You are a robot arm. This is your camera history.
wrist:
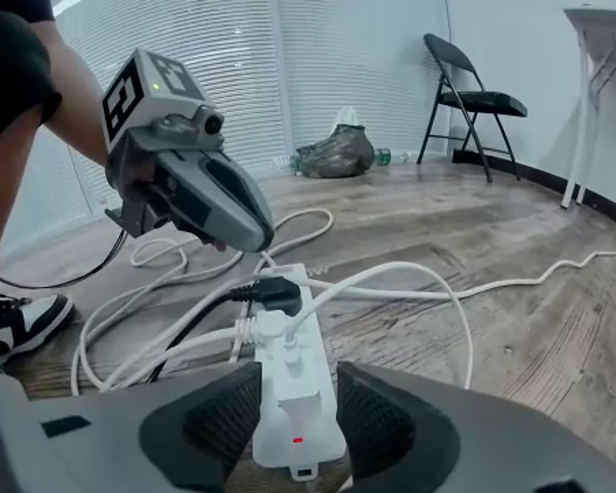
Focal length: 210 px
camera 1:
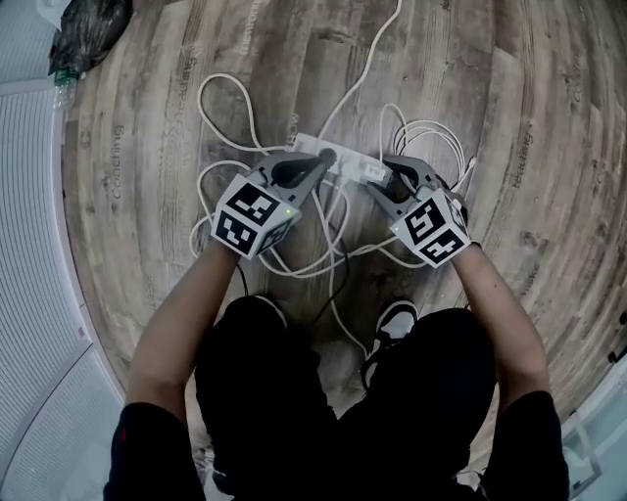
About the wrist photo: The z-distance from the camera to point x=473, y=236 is 34 cm.
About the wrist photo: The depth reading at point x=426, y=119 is 111 cm.
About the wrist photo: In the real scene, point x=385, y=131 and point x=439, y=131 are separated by 45 cm, point to point.
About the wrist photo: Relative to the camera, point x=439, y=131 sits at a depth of 117 cm.
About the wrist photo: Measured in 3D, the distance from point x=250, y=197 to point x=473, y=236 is 40 cm.
